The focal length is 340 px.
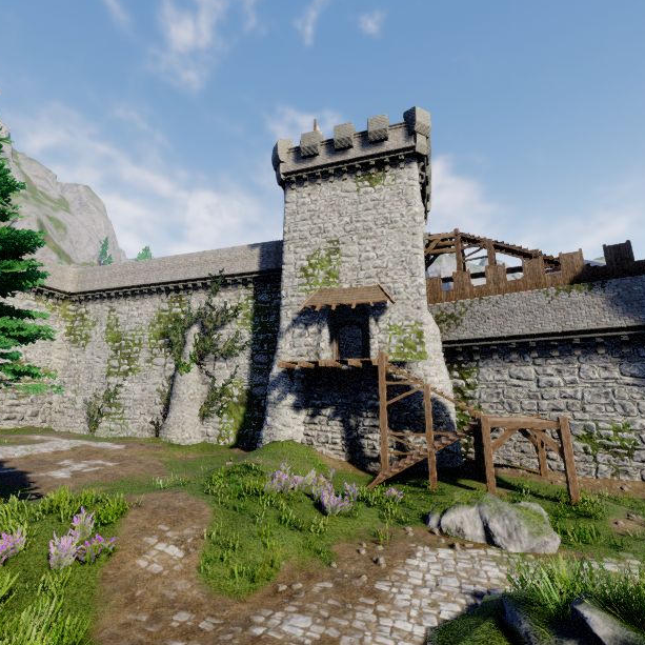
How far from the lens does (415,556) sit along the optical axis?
9510mm

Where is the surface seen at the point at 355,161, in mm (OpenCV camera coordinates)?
(2323, -11510, 23793)

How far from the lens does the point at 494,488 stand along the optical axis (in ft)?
46.5

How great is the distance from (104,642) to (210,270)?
26.3 metres

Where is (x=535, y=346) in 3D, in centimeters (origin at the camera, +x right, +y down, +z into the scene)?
(1209, 135, 1920)

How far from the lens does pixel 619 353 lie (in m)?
17.4

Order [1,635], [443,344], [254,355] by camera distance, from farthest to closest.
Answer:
[254,355] → [443,344] → [1,635]

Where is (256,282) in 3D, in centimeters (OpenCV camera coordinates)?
(-557, -340, 2820)

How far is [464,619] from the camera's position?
20.9 feet

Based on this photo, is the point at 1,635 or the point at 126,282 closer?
the point at 1,635

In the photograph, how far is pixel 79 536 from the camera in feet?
27.6

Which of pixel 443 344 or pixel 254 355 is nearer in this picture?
pixel 443 344

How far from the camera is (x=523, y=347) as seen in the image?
1978cm

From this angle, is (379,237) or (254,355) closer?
(379,237)

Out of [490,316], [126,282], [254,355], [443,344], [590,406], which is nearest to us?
[590,406]

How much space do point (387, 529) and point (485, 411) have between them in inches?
467

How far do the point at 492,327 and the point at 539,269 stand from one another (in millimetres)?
4408

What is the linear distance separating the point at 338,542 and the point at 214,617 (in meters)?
4.66

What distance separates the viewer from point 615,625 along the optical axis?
4.70m

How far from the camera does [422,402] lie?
19.2m

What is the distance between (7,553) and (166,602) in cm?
417

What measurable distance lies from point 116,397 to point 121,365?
2.80 m

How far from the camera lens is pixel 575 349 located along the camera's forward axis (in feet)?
60.3
